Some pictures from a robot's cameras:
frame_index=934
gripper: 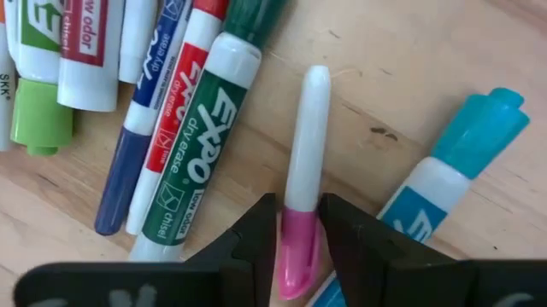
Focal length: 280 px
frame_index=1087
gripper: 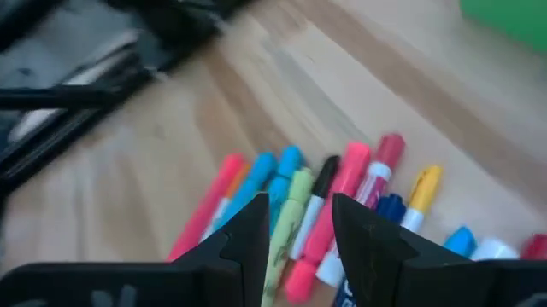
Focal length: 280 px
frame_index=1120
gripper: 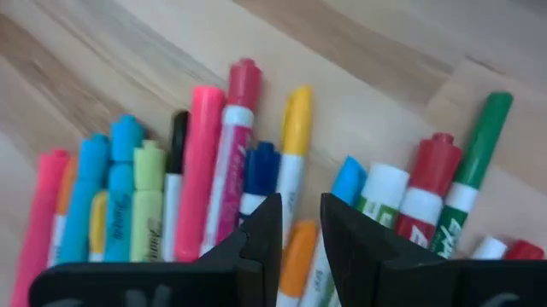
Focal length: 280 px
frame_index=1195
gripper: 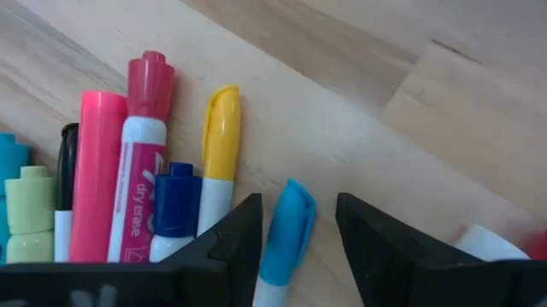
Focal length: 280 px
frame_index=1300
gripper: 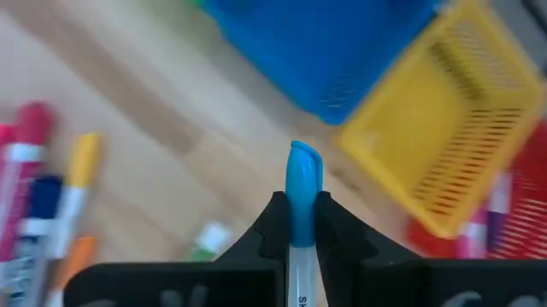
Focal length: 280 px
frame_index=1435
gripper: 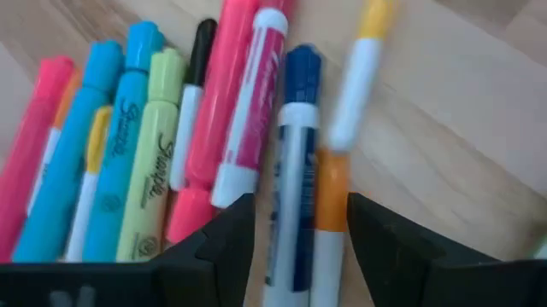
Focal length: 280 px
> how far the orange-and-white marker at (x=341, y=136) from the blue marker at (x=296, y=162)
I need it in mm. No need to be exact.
22 mm
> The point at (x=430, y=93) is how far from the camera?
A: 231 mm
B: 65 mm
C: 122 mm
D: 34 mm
C
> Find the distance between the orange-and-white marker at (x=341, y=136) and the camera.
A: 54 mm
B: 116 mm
B
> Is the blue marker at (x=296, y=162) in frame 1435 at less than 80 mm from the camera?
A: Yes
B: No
B
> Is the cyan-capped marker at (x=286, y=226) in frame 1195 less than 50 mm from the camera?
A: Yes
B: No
B
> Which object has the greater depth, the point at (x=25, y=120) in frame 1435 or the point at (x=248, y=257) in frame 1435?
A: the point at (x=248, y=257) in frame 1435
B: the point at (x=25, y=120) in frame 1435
B
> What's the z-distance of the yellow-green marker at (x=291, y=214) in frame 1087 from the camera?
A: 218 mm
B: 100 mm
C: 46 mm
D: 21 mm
A
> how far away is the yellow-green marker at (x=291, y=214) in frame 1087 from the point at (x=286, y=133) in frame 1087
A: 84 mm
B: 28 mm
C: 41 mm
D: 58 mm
A
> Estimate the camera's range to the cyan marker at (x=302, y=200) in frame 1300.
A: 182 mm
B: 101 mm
B
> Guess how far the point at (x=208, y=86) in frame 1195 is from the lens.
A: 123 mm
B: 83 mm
A
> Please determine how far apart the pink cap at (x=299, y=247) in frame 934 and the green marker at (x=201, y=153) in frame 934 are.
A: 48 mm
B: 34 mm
A
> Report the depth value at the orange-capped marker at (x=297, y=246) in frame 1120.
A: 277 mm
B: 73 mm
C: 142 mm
C
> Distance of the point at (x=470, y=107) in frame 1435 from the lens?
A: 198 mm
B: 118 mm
B
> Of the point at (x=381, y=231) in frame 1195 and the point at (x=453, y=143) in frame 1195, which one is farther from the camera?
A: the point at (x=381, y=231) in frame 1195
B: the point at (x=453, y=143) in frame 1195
B
